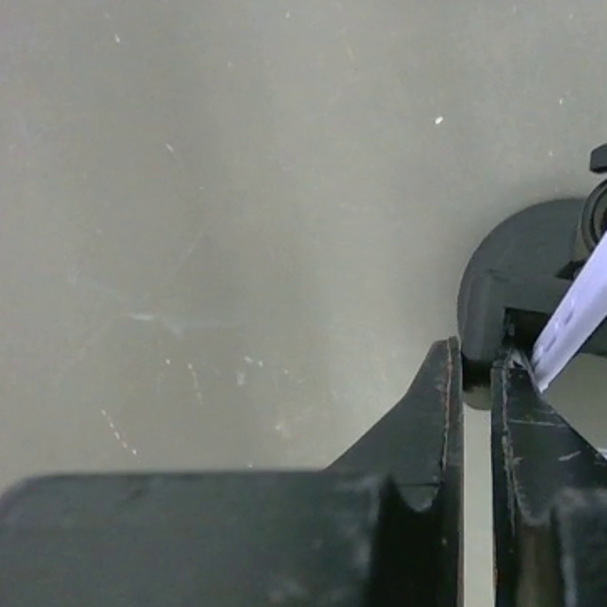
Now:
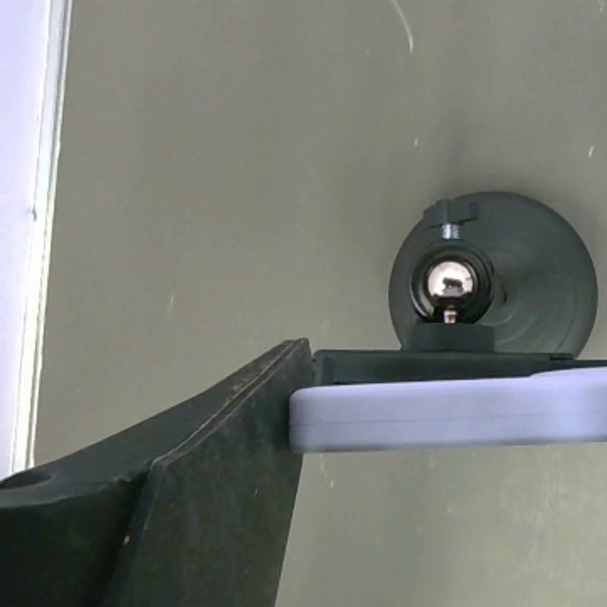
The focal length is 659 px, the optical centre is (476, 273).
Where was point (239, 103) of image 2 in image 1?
out of view
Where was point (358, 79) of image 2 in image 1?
out of view
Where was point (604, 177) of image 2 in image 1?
[326, 4]
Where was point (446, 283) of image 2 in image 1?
out of view
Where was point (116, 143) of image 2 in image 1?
out of view
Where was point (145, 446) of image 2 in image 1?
on the gripper
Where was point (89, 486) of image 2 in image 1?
on the gripper
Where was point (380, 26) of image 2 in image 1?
out of view
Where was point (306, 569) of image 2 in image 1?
hidden
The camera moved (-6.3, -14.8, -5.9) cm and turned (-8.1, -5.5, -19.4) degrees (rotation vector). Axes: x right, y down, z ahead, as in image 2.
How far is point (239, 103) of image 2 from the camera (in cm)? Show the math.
In image 1: out of view, so can't triangulate
Depth by eye ≈ 41.7 cm
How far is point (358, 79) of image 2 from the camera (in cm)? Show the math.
In image 1: out of view, so can't triangulate
Depth by eye ≈ 40.6 cm
